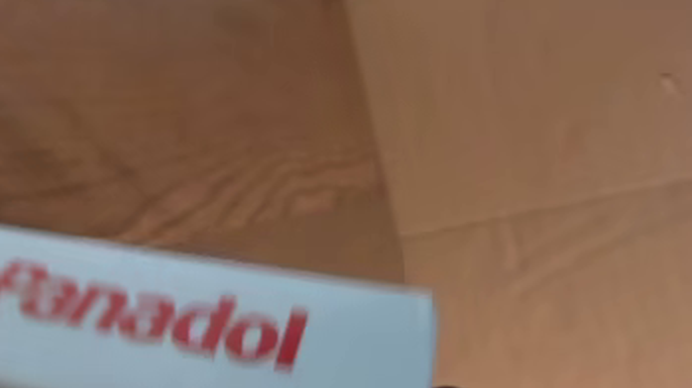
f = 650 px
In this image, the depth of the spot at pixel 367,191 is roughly eighty-five centimetres.
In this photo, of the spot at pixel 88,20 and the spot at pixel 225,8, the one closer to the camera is the spot at pixel 88,20.
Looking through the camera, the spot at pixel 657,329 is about seventy-seven centimetres away.
